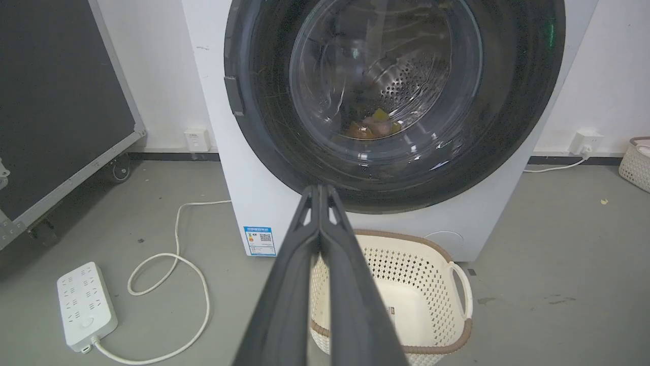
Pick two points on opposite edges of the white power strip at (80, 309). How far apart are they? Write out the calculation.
Physical size ~ 11.4 cm
Edges: (61, 316), (110, 300)
Size in the image = sqrt((110 - 61)**2 + (316 - 300)**2) = 52 px
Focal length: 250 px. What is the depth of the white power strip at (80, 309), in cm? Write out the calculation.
Distance from the camera = focal length * physical size / size in the image = 250 * 11.4 / 52 = 54.8 cm
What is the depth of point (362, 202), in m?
0.490
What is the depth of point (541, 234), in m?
0.752
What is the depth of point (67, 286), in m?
0.606
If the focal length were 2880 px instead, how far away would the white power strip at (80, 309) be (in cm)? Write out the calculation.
Distance from the camera = focal length * physical size / size in the image = 2880 * 11.4 / 52 = 631.4 cm
